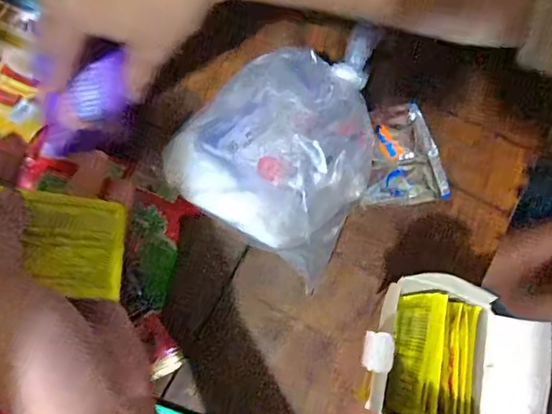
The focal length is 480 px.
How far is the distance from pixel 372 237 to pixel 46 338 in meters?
0.198

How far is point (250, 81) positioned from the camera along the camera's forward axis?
29.8 centimetres

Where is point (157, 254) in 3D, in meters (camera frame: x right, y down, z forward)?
(-0.073, 0.029, 0.303)

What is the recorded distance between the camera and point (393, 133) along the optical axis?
0.326 meters

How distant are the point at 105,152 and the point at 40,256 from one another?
0.124 metres

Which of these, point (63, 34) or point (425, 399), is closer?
point (425, 399)

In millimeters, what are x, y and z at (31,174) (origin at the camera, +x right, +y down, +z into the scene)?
(-158, -21, 323)

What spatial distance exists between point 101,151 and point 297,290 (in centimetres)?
15.4

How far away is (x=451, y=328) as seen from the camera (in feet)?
0.734

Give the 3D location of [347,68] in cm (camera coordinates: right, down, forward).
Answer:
(4.6, -8.9, 30.8)

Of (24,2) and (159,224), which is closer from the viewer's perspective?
(159,224)

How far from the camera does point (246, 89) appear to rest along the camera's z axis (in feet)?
0.973

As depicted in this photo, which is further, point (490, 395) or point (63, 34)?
point (63, 34)

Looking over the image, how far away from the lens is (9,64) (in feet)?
1.093

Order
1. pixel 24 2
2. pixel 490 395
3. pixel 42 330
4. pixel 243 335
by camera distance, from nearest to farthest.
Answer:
pixel 42 330 < pixel 490 395 < pixel 243 335 < pixel 24 2

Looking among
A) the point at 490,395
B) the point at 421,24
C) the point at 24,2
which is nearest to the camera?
the point at 490,395

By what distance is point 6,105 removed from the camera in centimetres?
33.0

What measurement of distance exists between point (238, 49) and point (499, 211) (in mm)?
214

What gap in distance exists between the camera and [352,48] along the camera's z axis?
0.314 m

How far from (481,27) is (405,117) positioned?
81 mm

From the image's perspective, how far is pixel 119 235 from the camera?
0.761 feet

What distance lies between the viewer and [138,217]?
0.302 metres
